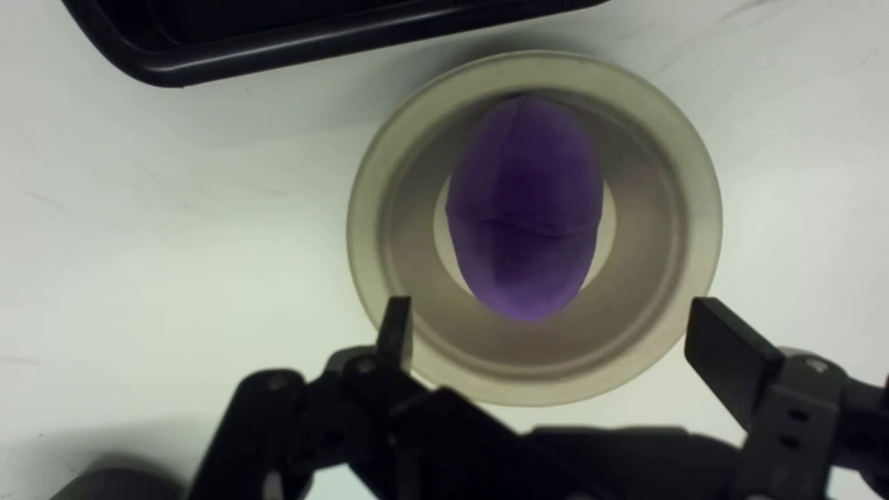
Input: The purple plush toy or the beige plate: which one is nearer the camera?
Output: purple plush toy
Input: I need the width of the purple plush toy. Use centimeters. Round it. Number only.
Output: 6
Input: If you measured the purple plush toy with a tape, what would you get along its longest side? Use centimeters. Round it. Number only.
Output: 8
